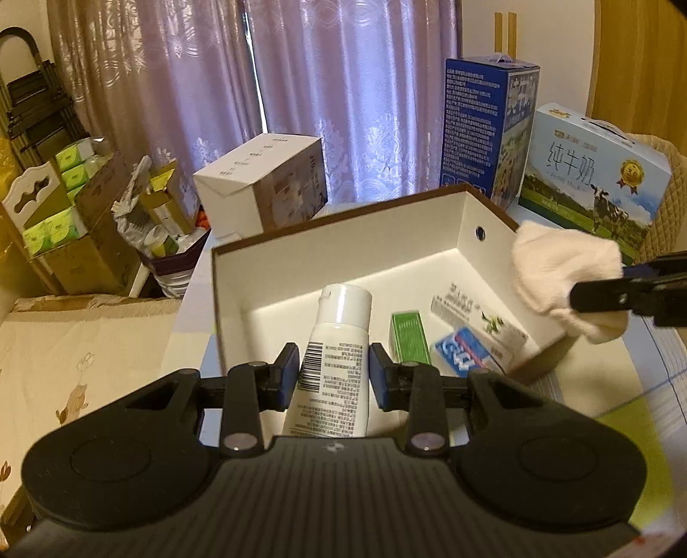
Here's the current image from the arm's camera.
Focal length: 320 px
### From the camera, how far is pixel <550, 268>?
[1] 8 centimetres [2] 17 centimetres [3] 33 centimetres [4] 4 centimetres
[2]

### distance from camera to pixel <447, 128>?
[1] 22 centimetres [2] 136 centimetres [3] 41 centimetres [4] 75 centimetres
[3]

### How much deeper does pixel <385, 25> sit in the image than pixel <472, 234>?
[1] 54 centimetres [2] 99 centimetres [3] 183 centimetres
[1]

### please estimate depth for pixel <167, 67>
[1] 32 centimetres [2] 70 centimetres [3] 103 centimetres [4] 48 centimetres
[3]

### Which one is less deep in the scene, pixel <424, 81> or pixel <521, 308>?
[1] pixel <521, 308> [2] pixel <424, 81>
[1]

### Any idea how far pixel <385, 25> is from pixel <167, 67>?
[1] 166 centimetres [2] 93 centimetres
[2]

